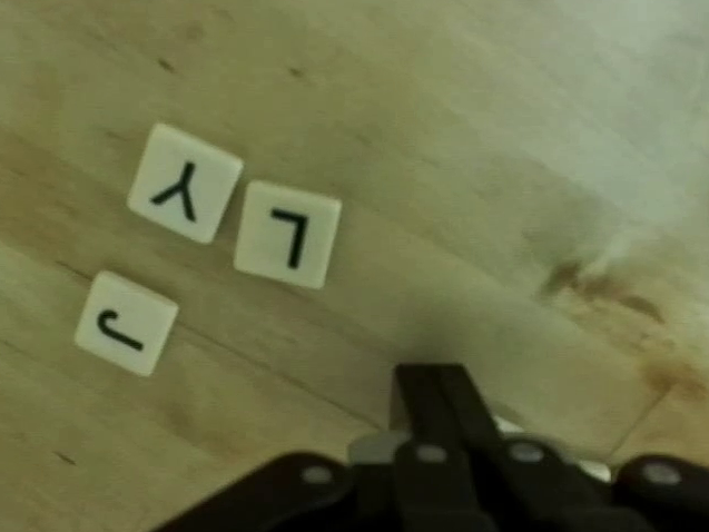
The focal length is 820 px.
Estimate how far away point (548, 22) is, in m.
0.143
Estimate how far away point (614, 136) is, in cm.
14.8
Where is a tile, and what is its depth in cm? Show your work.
Pixel: (126, 319)
Edge pixels: (85, 305), (165, 342)
Apparent span = √((165 - 85)² + (342 - 305)²) = 88 px
Actual span ≈ 1.9 cm
Distance from the camera = focal length · actual span / apparent span = 820 · 1.9 / 88 = 17.7 cm
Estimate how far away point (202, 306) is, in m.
0.176
